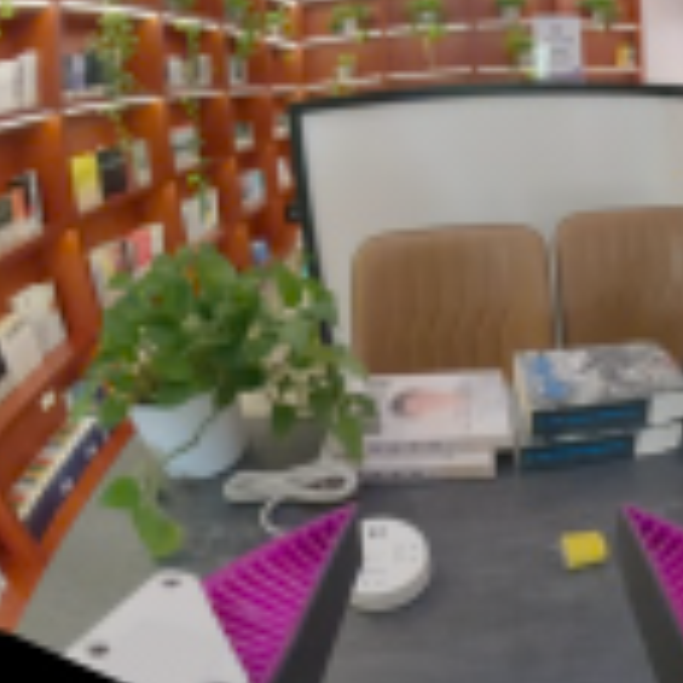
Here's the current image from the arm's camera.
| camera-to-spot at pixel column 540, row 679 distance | 0.348 m |
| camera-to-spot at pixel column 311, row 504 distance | 0.614 m |
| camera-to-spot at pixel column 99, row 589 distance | 0.516 m |
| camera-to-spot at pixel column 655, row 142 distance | 1.340 m |
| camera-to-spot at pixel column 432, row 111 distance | 1.470 m |
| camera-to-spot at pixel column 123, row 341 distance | 0.538 m |
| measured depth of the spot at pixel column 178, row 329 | 0.535 m |
